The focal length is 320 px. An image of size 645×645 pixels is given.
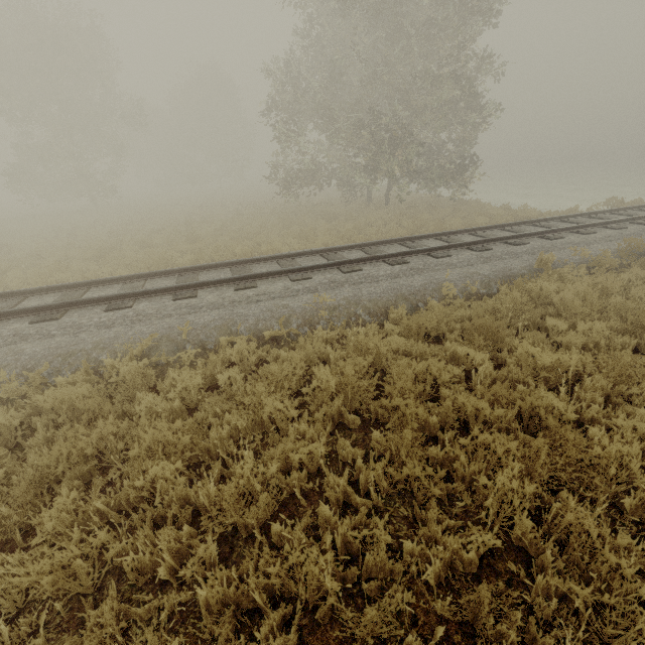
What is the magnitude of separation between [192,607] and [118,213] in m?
30.5

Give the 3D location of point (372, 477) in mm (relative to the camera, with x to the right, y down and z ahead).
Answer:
(510, 1581, 3297)

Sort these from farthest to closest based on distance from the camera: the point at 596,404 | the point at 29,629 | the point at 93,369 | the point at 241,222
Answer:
the point at 241,222 > the point at 93,369 > the point at 596,404 > the point at 29,629

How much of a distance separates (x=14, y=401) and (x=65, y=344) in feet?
4.06

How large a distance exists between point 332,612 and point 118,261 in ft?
44.8

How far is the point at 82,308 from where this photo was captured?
23.9 ft

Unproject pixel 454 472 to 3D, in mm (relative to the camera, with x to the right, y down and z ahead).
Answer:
(1545, 1758, 3789)

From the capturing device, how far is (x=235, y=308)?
7137 mm

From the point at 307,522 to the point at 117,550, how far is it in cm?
179

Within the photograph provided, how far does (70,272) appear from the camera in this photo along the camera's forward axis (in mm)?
11164

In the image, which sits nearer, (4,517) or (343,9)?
(4,517)

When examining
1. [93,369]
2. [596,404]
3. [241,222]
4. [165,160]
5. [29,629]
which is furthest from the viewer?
[165,160]

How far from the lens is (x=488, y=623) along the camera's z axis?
240 cm

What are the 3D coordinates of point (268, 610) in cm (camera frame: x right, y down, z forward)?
(-42, 224, 251)

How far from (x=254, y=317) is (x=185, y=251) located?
28.3 feet

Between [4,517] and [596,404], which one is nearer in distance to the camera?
[4,517]

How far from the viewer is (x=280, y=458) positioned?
3803 mm

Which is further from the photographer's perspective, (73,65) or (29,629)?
(73,65)

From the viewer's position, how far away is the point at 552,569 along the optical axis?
2662 mm

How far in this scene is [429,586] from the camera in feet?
9.20
